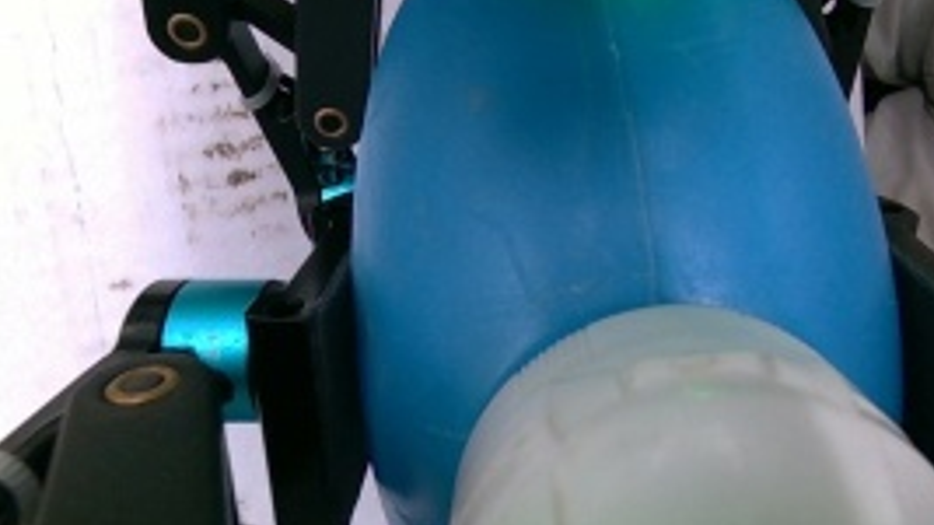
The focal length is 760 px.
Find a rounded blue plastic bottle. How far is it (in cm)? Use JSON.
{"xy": [613, 162], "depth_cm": 7.0}
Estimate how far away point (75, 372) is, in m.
0.285
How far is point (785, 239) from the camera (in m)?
0.072
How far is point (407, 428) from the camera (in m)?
0.076
